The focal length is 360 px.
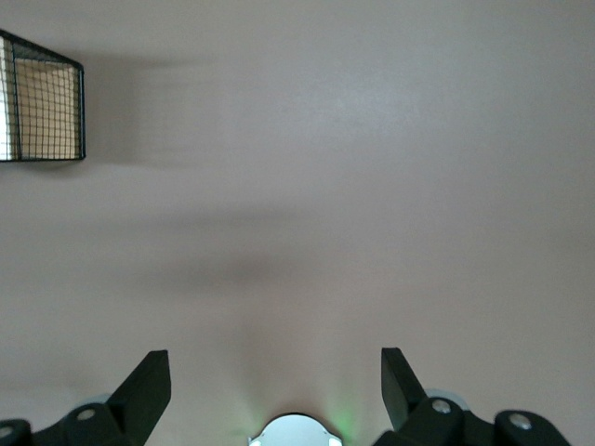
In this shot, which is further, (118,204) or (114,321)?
(114,321)

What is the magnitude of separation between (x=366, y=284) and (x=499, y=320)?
264 millimetres

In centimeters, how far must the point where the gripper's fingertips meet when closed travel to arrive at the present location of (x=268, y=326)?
54.0

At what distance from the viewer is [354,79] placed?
23.21 inches

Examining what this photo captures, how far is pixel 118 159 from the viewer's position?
24.51 inches

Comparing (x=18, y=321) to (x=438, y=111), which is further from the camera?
(x=18, y=321)

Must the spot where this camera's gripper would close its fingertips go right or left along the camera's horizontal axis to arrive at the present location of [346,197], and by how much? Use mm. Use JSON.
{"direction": "right", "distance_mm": 92}

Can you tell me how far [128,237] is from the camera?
65.2 cm

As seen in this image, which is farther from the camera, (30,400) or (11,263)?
(30,400)

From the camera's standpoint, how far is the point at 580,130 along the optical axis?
60.0cm

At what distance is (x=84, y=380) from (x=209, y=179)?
48.7 cm

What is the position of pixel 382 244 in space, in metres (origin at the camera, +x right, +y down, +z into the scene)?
(0.149, 0.037, 0.647)

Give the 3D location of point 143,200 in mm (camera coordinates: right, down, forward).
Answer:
(-277, -43, 637)

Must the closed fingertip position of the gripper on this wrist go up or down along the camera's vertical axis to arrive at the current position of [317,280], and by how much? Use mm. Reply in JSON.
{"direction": "down", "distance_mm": 43}

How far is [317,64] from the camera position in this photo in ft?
1.921

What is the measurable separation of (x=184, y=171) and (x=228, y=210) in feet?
0.331

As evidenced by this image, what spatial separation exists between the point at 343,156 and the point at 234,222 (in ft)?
0.732

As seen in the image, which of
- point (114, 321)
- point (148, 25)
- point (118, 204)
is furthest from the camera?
point (114, 321)

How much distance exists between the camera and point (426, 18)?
0.568 meters

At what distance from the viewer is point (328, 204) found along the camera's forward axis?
24.92 inches

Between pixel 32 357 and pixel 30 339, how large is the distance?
38 mm

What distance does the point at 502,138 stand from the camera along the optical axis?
1.986ft

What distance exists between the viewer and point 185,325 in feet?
2.252

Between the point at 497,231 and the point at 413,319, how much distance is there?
0.220 meters

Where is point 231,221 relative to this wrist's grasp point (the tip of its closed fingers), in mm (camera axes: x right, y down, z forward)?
(-112, -65, 478)

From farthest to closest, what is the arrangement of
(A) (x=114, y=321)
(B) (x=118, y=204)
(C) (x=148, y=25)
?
1. (A) (x=114, y=321)
2. (B) (x=118, y=204)
3. (C) (x=148, y=25)

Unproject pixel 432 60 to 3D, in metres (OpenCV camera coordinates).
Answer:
(0.217, -0.267, 0.581)
